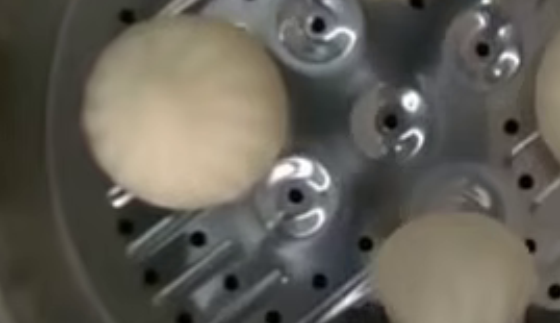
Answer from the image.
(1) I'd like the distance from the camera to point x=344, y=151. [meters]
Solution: The camera is 0.289 meters from point x=344, y=151.
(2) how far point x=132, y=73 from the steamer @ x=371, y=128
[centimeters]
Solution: Looks like 9.6 centimeters.
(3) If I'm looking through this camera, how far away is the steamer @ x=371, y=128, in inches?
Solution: Maybe 11.3 inches.
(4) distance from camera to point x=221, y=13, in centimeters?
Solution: About 29.9 centimeters.
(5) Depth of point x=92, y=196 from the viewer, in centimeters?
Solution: Roughly 30.1 centimeters.
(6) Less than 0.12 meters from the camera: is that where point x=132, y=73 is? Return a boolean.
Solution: False
